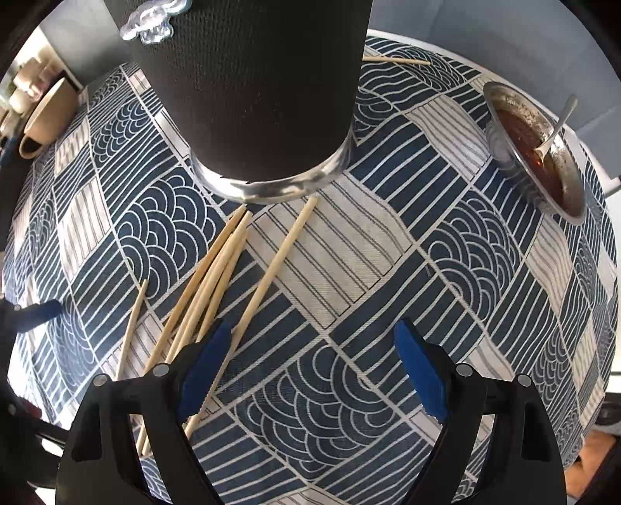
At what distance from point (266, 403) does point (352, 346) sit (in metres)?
0.058

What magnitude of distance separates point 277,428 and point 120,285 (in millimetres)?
136

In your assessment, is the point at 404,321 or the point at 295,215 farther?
the point at 295,215

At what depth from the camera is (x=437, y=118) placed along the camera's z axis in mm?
154

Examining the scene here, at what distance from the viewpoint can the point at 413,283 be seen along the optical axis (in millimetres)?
127

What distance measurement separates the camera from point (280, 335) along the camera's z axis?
0.396 ft

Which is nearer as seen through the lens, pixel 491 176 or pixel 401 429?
pixel 401 429

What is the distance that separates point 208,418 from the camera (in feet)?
0.359

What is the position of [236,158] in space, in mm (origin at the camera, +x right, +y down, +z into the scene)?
(-36, -49, 106)

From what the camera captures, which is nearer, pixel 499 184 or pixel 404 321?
pixel 404 321

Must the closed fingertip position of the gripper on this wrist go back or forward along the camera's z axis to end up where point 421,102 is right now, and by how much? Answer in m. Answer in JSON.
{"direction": "forward", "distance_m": 0.027}

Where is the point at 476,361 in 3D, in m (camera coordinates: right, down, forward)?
(0.108, 0.066, 0.116)

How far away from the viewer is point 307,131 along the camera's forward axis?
9.8 centimetres

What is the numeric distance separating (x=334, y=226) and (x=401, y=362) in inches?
3.39

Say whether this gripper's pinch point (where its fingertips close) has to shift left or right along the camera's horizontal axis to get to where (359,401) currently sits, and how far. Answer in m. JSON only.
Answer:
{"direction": "right", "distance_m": 0.027}

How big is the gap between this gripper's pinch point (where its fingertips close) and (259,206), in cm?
7.4

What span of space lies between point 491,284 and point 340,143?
135 millimetres

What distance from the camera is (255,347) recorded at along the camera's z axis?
11.9 centimetres

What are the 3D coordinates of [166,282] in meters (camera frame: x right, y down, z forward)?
(-0.087, 0.014, 0.126)

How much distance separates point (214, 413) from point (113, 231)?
0.145 m

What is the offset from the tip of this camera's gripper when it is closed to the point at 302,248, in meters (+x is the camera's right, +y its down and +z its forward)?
(-0.005, -0.042, 0.001)

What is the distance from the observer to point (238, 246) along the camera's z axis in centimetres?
12.8

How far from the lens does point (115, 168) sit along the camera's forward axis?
144mm

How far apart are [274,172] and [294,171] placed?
0.036 ft

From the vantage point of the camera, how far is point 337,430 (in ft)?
0.358
